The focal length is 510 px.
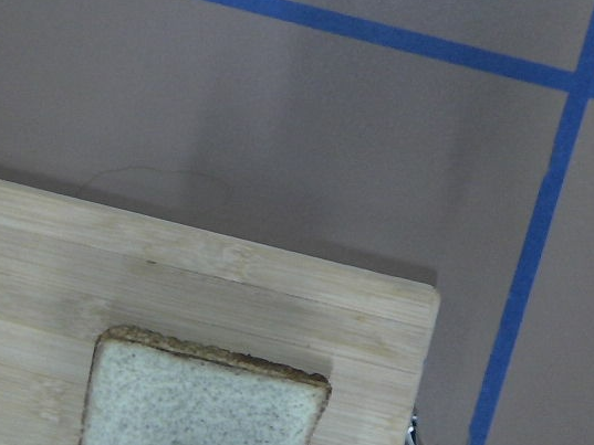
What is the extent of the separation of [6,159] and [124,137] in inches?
2.48

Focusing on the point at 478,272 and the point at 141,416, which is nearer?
the point at 141,416

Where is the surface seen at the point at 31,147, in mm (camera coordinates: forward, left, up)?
(260, 137, 39)

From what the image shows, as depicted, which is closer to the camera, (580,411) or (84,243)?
(84,243)

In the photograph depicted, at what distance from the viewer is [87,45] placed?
0.255 m

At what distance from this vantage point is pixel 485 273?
0.858 feet

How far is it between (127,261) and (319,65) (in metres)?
0.135

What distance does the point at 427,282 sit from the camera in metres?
0.263

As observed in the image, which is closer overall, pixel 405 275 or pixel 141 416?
pixel 141 416

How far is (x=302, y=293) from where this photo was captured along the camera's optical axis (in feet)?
0.811

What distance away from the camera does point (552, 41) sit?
9.82 inches

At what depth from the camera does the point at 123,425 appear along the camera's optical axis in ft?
0.793

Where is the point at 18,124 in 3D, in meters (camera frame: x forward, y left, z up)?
(0.259, 0.144, 0.051)

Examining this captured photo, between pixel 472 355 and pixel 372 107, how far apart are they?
136mm

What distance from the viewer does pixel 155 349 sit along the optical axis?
0.235 meters

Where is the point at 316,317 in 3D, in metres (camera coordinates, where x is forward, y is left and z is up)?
(0.248, -0.010, -0.046)

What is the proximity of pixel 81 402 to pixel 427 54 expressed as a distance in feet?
0.796

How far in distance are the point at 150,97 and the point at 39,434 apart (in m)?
0.177

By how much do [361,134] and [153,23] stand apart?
119mm

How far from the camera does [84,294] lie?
0.818 ft

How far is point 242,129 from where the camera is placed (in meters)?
0.257
